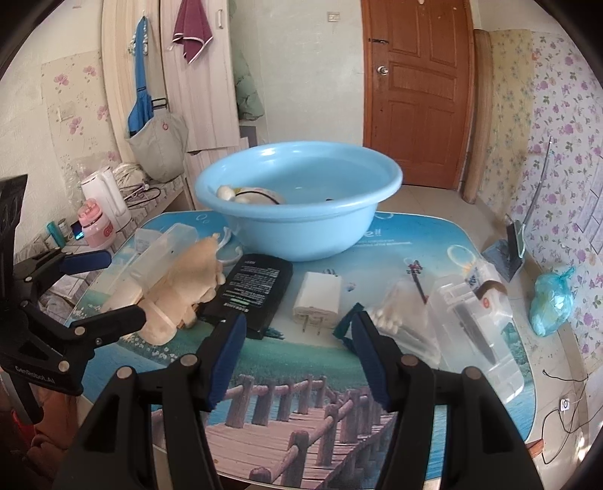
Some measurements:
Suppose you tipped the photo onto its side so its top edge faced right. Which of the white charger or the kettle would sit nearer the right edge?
the kettle

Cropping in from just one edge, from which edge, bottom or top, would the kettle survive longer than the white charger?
bottom

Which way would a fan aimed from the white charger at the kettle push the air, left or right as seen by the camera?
left

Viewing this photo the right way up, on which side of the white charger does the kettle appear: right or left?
left

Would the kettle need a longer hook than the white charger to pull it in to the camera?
yes

